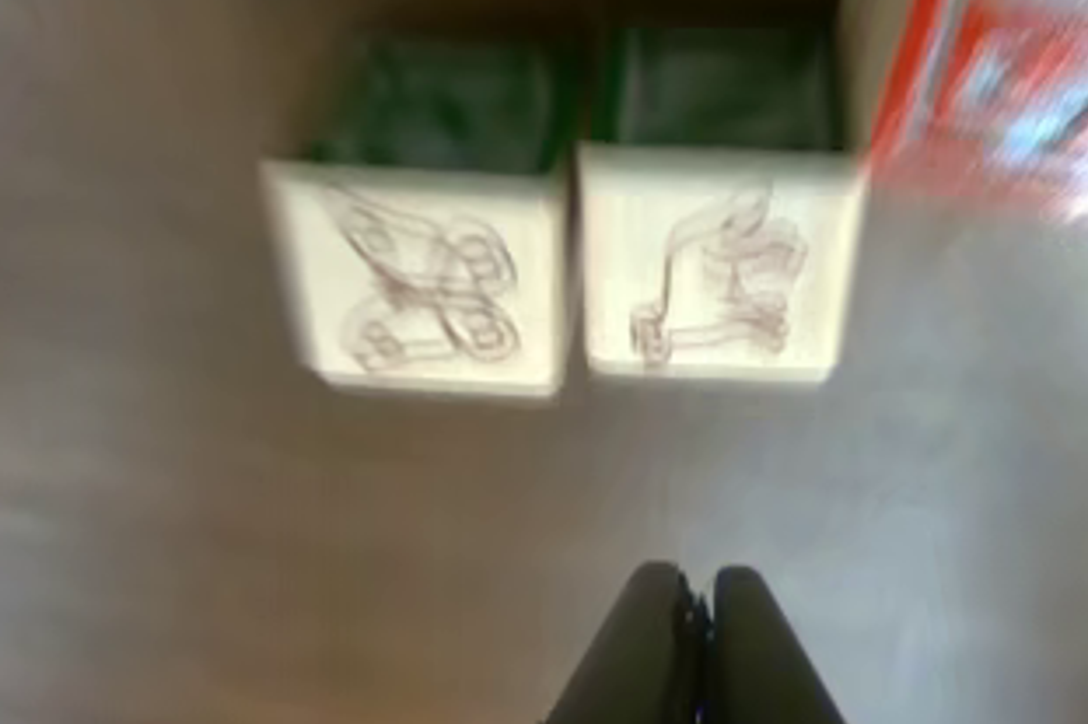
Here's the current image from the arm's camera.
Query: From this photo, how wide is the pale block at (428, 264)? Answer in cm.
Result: 3.1
